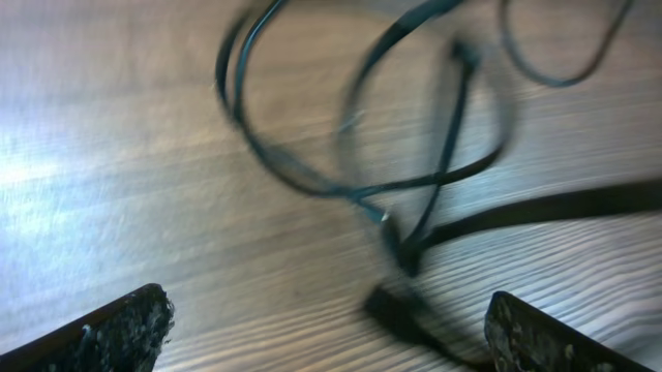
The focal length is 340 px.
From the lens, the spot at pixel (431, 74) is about 284 millimetres away.
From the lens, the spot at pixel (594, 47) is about 336 millimetres away.
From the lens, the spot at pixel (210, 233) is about 233 millimetres away.
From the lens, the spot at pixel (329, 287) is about 254 millimetres away.
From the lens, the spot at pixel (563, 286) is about 313 millimetres away.
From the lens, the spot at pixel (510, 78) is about 306 millimetres away.
